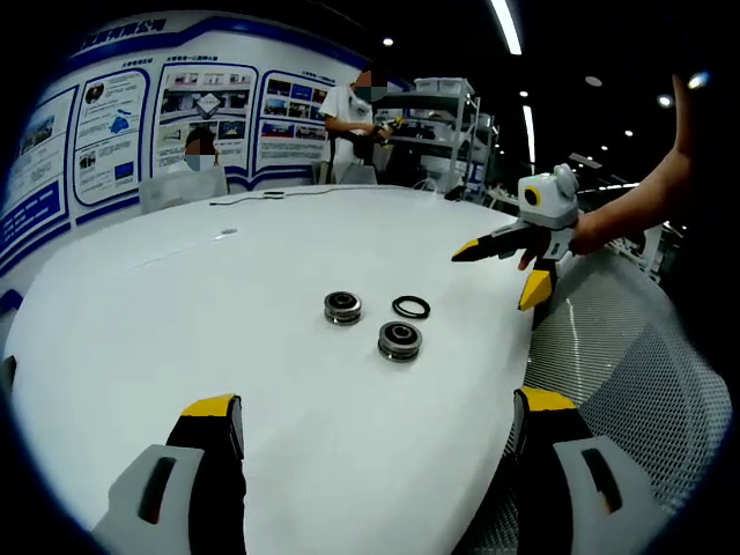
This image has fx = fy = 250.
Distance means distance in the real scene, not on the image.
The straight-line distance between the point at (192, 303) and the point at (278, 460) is 22.8 cm.
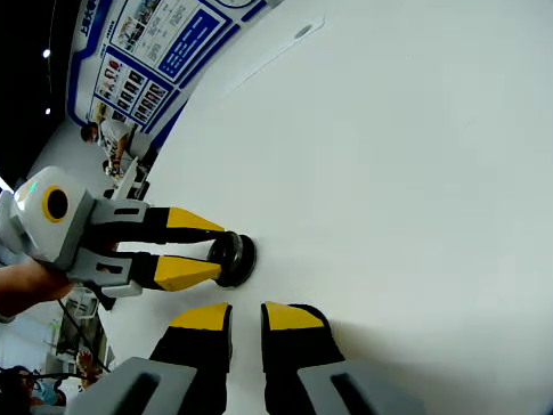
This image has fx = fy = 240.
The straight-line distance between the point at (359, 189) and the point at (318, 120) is 9.1 cm.
